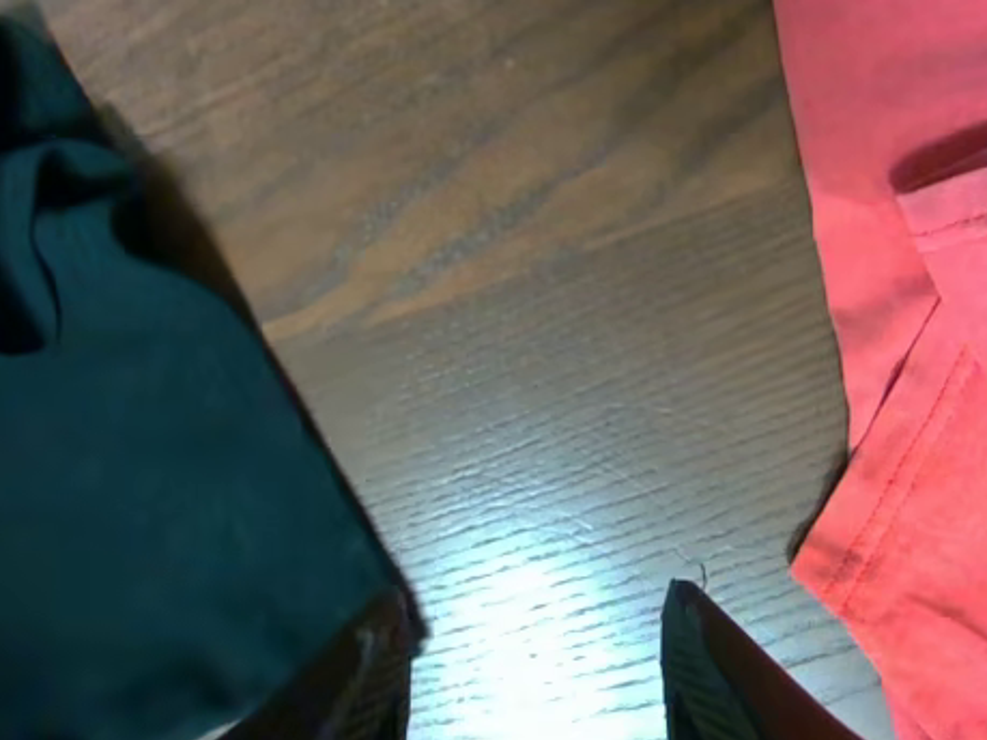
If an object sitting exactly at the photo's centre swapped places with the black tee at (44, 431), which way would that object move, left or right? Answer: left
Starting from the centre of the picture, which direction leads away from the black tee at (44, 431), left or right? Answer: right
